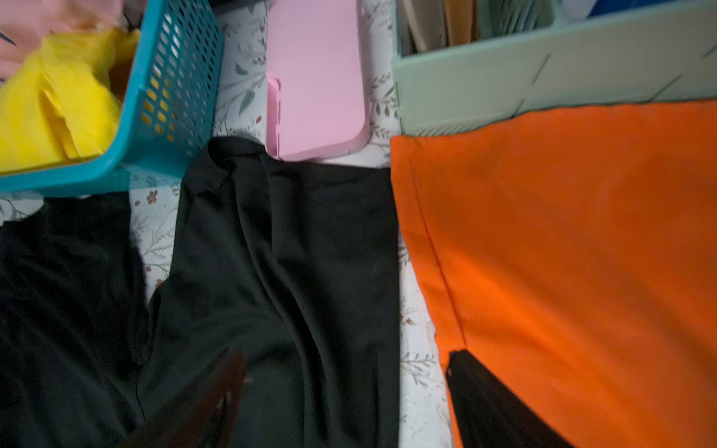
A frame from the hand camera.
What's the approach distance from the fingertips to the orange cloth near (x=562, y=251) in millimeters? 84 mm.
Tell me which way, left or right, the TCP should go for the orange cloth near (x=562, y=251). Right.
